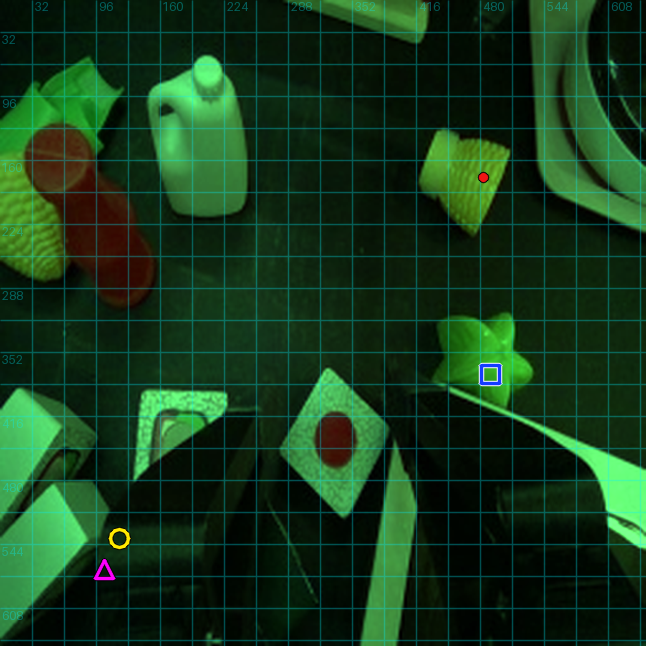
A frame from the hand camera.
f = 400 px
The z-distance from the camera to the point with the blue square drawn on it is 17 centimetres.
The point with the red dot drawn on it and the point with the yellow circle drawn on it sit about 18 centimetres from each other.
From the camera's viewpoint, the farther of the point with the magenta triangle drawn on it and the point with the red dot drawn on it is the point with the red dot drawn on it.
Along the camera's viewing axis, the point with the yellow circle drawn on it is 7 centimetres out.
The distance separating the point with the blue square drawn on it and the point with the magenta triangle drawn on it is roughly 15 centimetres.
